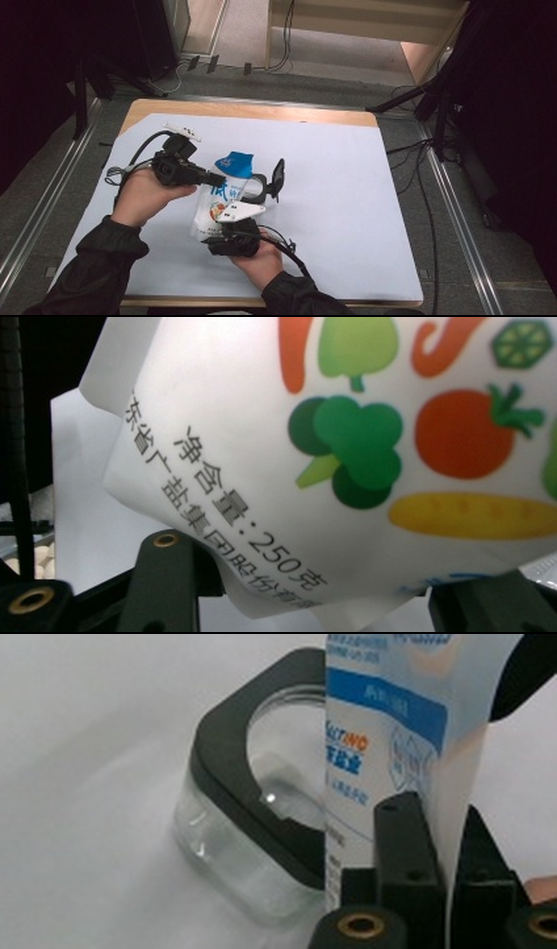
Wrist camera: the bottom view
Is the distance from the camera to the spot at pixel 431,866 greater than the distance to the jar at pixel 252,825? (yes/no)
No.
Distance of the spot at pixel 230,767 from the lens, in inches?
That's 7 inches.
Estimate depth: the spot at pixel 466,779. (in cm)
Estimated at 9 centimetres.
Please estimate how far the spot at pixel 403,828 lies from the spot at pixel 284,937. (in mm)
My estimate is 160 millimetres.
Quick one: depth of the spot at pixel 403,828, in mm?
I'd estimate 96 millimetres.
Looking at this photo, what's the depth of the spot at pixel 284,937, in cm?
24 centimetres, roughly.
